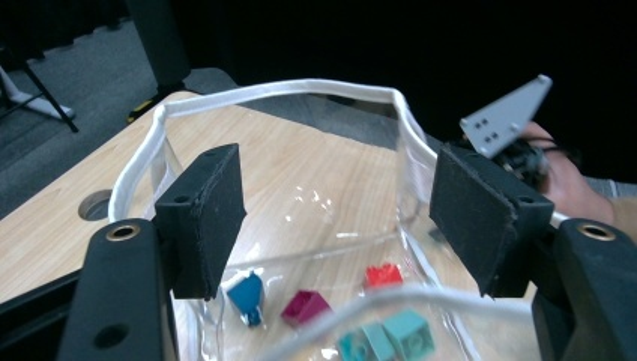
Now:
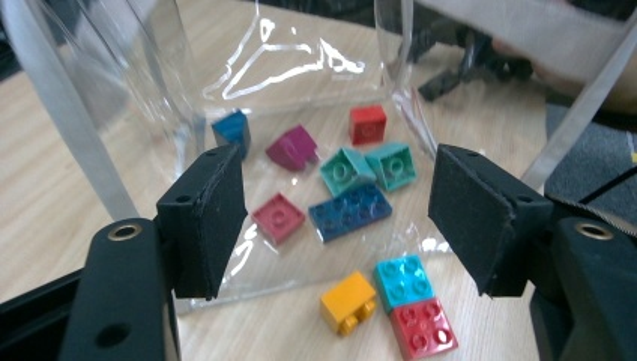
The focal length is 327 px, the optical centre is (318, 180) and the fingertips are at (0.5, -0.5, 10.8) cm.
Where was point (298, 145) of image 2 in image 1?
[312, 307]
